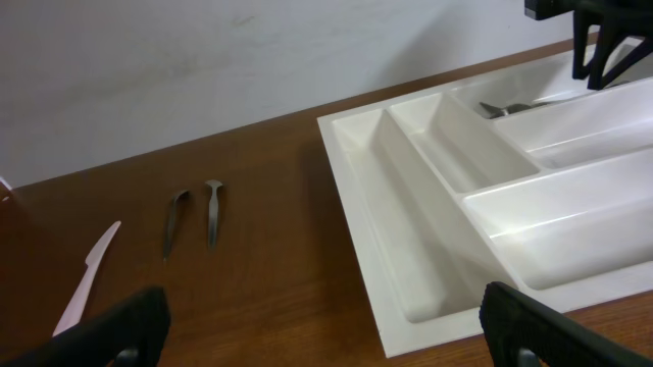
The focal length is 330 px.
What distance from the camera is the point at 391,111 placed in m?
0.436

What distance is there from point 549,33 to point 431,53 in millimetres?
226

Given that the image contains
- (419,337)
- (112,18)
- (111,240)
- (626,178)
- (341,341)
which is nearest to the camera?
(419,337)

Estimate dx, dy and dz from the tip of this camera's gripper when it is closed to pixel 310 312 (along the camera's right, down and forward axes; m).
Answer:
(-0.014, 0.074, 0.183)

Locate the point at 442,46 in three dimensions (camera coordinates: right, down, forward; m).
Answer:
(0.205, -0.248, 0.592)

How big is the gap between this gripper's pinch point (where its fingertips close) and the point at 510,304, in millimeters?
48

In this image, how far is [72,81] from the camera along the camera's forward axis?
0.539 m

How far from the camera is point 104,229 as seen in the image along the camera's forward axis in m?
0.445

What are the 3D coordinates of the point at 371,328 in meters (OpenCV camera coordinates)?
(0.034, 0.112, 0.255)

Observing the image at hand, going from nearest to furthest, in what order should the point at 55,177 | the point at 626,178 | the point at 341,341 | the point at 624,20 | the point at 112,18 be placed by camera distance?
the point at 341,341 < the point at 626,178 < the point at 624,20 < the point at 112,18 < the point at 55,177

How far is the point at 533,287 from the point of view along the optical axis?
254 mm

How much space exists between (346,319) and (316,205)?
0.151m

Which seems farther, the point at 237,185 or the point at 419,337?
the point at 237,185

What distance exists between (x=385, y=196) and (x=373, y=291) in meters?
0.169

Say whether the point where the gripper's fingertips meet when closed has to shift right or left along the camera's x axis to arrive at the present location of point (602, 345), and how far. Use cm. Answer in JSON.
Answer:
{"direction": "right", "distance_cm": 5.1}

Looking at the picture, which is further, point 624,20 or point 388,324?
point 624,20

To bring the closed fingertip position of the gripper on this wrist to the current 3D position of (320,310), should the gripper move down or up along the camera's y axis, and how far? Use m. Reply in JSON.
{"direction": "down", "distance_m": 0.072}

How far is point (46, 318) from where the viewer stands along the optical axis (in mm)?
337

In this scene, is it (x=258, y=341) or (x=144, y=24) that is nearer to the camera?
(x=258, y=341)

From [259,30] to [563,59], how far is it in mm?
448

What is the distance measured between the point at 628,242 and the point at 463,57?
1.454ft

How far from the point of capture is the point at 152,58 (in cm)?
53.8

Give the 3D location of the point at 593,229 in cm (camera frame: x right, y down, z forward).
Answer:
(22.8, 3.9, 28.2)

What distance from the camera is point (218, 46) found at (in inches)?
21.36

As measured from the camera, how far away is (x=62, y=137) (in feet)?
1.917

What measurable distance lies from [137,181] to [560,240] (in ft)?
1.878

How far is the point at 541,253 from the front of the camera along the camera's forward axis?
0.276 metres
